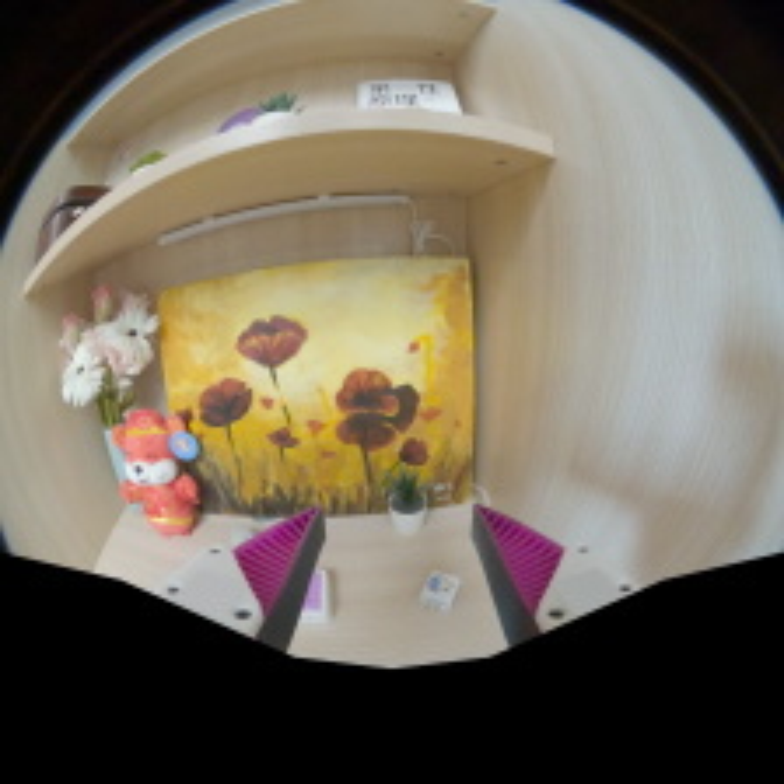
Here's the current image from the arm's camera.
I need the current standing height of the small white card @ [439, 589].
It stands 2.7 cm high.
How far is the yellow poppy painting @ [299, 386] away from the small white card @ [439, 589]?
Estimated: 33.6 cm.
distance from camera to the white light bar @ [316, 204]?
Roughly 36.6 cm.
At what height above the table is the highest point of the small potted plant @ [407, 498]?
Its top is 10.2 cm up.
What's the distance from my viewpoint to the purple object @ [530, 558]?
9.4 cm from the camera.
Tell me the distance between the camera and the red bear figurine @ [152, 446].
The depth is 36.3 cm.
